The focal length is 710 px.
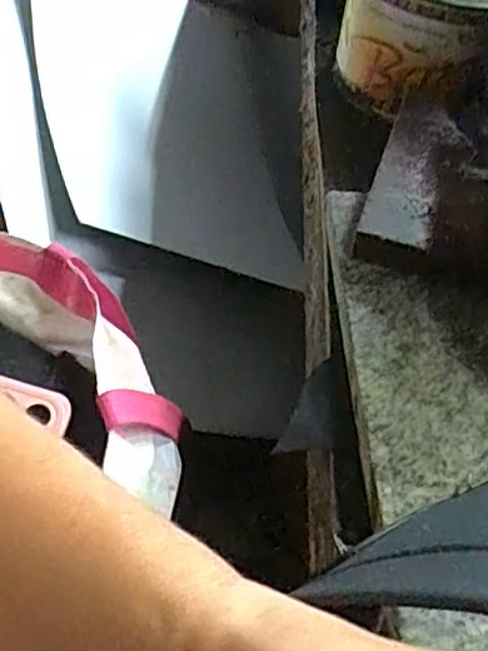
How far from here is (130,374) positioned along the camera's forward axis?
0.462 meters

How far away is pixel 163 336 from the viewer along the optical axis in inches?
30.55

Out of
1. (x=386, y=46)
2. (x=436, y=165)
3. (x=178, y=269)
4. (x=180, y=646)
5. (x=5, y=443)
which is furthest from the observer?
(x=178, y=269)

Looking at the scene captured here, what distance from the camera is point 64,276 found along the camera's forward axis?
1.497 ft

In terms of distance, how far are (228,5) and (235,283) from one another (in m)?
0.597

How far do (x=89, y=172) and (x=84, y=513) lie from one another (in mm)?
848

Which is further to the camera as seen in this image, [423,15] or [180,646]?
[423,15]

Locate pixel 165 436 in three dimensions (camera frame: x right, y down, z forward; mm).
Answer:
(-49, 69, 444)

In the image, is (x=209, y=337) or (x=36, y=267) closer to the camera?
(x=36, y=267)

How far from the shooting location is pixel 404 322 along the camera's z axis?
392 millimetres

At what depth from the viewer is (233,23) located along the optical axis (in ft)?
3.752

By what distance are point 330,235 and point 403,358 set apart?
0.337 feet

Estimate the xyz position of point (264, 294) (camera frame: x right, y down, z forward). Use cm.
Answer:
(2.3, -3.4, 78.5)

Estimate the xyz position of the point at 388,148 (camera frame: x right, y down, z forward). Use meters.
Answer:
(0.095, -0.116, 0.457)

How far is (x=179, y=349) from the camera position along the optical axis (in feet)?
2.584

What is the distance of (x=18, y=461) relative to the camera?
0.215m

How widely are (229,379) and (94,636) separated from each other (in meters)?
0.629

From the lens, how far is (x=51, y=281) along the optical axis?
0.462m

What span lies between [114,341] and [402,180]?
213 mm

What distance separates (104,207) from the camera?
3.359 feet

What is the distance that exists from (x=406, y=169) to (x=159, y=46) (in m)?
0.553

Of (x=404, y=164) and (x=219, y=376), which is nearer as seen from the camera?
(x=404, y=164)

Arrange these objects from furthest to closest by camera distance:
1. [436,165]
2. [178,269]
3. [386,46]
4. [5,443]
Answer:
[178,269], [386,46], [436,165], [5,443]
